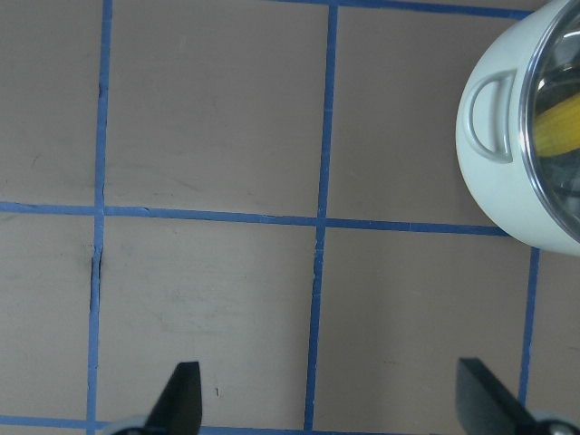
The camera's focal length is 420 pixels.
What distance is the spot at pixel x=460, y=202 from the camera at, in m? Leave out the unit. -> 0.46
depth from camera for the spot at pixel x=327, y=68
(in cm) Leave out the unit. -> 45
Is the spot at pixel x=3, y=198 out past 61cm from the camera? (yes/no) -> No.
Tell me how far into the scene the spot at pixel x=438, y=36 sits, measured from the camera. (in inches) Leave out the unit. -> 18
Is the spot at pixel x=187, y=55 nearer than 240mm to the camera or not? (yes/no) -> No.
